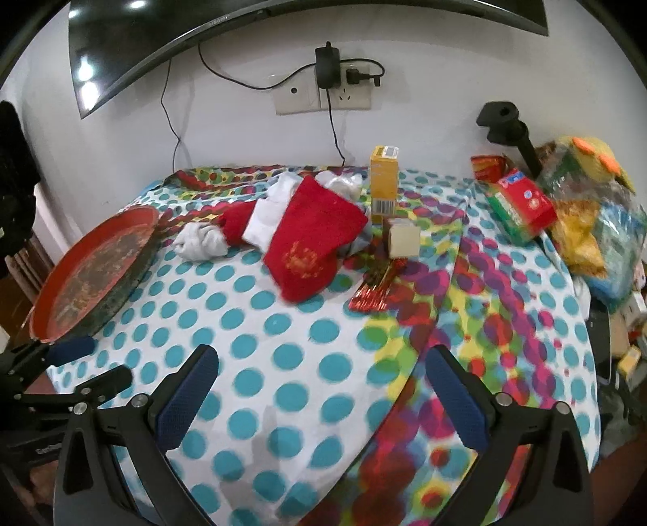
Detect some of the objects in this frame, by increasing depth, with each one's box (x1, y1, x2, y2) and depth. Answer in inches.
red cloth: [264, 176, 368, 302], 7.9 in
small beige box: [385, 218, 421, 259], 8.4 in
red shiny snack wrapper: [349, 259, 408, 314], 8.6 in
red green snack package: [488, 169, 557, 245], 9.0 in
yellow box: [370, 146, 399, 224], 9.5 in
white sock: [173, 222, 228, 261], 10.1 in
black power adapter: [315, 41, 341, 89], 10.6 in
red cloth: [220, 200, 256, 246], 10.7 in
white wall socket: [319, 63, 373, 110], 13.3 in
white wall socket: [269, 68, 321, 115], 13.6 in
red shiny snack wrapper: [471, 155, 507, 183], 13.8 in

